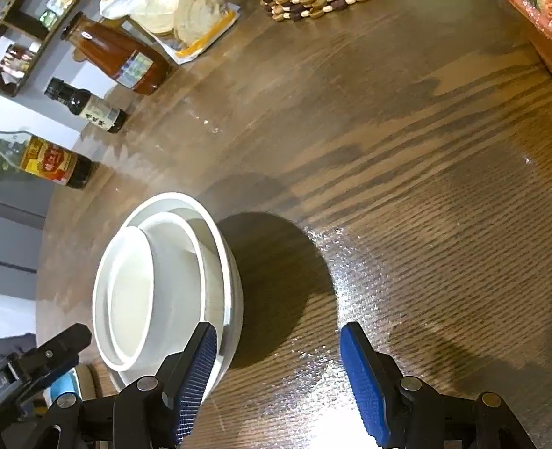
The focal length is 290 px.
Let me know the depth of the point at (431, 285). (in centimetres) 13.1 centimetres
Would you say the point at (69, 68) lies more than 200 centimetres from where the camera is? no
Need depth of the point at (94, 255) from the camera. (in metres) 0.337 metres
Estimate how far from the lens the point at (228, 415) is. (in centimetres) 16.6 centimetres
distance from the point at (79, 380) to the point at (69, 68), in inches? 56.8 inches
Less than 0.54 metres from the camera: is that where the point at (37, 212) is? no
